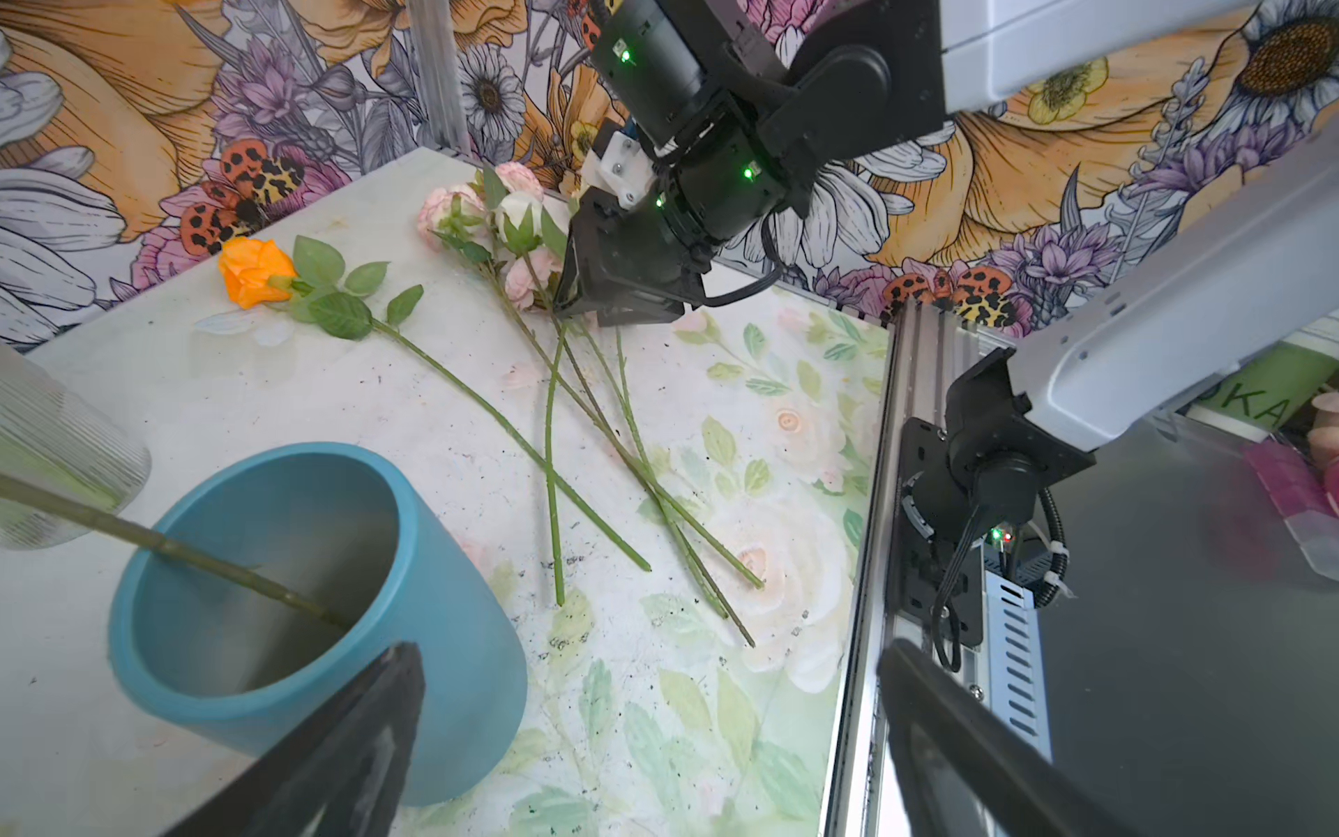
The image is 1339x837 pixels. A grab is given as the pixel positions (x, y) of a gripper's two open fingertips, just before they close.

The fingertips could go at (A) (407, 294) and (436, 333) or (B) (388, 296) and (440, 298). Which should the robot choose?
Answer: A

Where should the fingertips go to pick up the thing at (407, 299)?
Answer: [[382, 314], [436, 315]]

